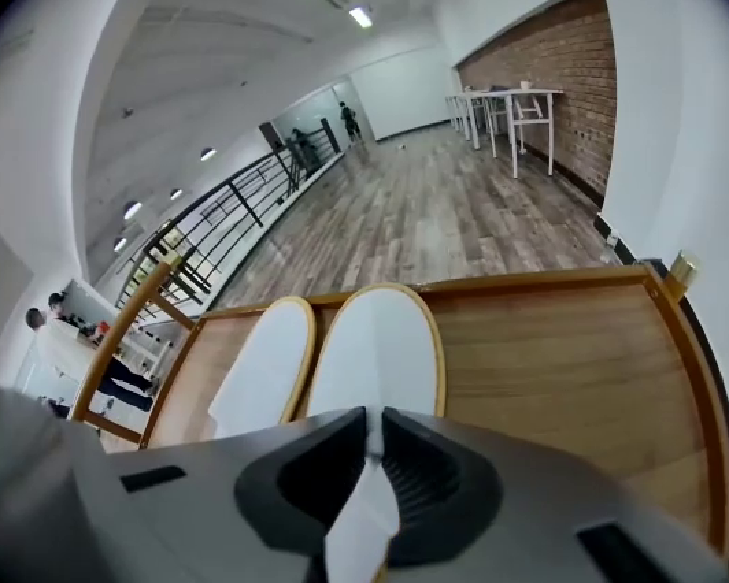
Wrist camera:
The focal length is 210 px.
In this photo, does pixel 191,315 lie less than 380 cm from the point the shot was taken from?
yes
